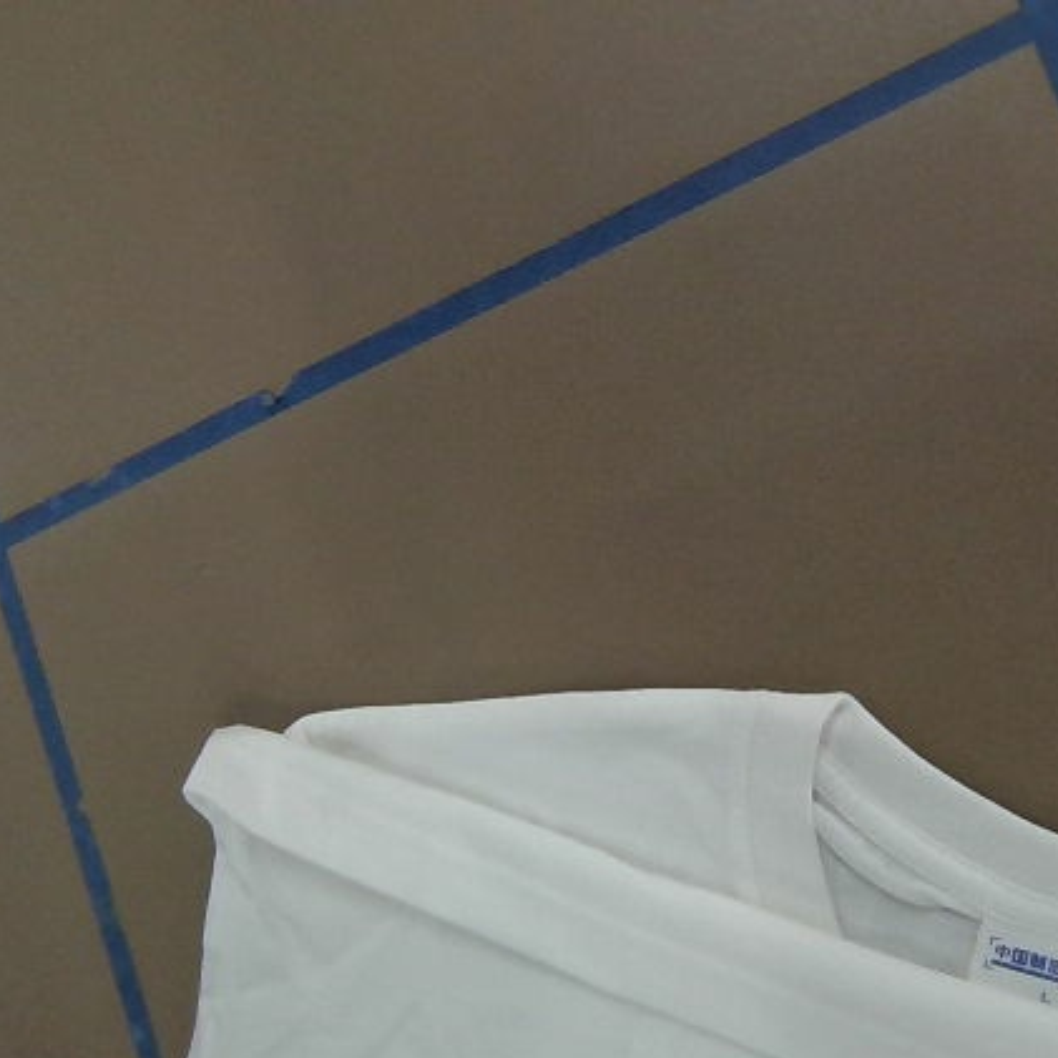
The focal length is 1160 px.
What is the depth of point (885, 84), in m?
0.334
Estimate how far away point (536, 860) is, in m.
0.356
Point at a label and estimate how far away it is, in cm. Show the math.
Location: (1034, 966)
Endpoints: (1020, 997), (1039, 934)
Apparent size = sqrt((1039 - 1020)^2 + (997 - 934)^2) = 66 px
Real size ≈ 1.8 cm
Distance from the camera = focal length * real size / apparent size = 1160 * 1.8 / 66 = 31.6 cm
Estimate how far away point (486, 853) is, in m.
0.360
